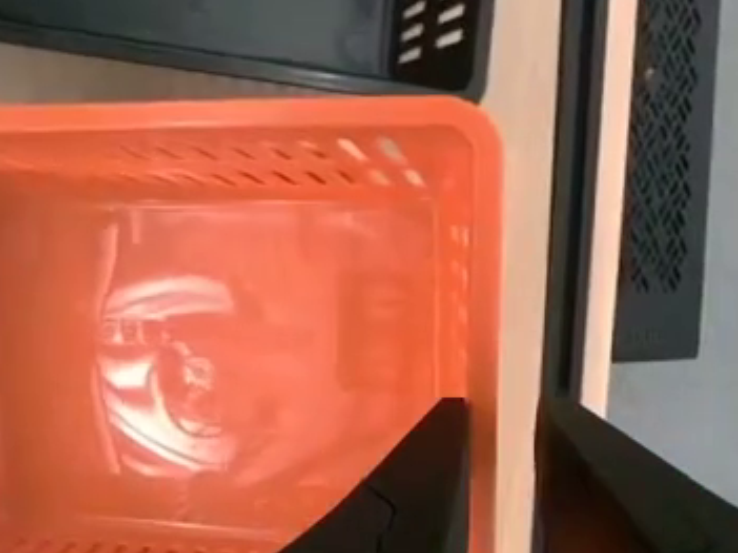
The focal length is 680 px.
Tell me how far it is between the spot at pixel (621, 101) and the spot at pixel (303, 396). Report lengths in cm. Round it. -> 20
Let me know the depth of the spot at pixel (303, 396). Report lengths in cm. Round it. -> 19
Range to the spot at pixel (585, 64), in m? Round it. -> 0.27
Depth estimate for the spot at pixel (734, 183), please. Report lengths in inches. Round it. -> 51
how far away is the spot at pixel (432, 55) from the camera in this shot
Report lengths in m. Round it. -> 0.20
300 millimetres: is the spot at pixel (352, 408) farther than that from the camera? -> No
